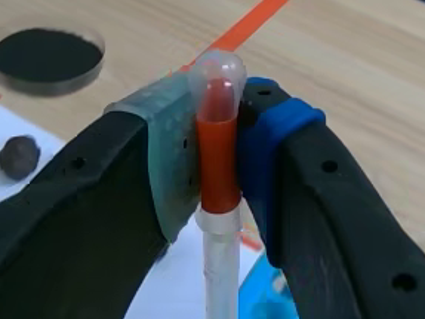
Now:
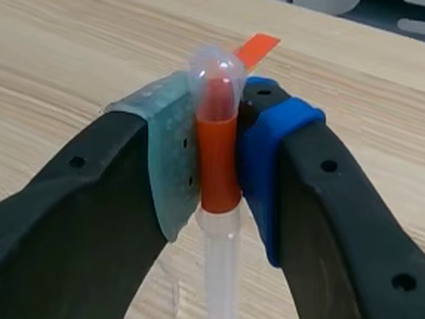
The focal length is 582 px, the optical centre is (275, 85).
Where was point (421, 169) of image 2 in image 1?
[393, 76]
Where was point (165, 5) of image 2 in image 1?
out of view
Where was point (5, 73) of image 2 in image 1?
out of view
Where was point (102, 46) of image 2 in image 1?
out of view
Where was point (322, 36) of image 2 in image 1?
out of view
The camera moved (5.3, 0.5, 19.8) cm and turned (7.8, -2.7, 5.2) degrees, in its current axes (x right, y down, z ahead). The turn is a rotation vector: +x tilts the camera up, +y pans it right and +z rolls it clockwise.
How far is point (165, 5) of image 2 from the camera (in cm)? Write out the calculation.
In image 1: out of view, so can't triangulate
Estimated depth: about 45.9 cm
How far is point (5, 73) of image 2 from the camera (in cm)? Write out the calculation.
In image 1: out of view, so can't triangulate
Estimated depth: about 35.8 cm
